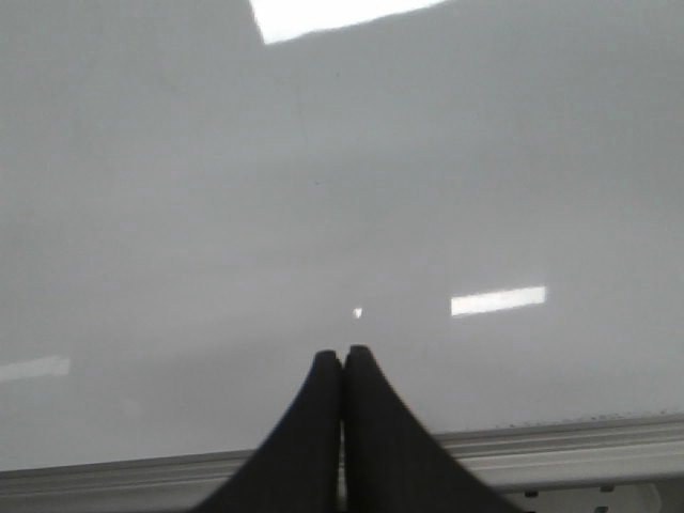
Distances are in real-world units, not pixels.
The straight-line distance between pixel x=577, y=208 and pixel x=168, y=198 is 15 centimetres.
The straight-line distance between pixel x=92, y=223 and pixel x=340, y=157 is 10 centimetres.
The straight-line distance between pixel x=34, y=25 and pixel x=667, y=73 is 24 centimetres.
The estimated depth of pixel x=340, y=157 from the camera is 20 centimetres.
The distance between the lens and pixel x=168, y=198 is 21 centimetres.
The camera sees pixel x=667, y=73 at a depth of 18 centimetres.
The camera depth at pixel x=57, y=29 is 21 centimetres.
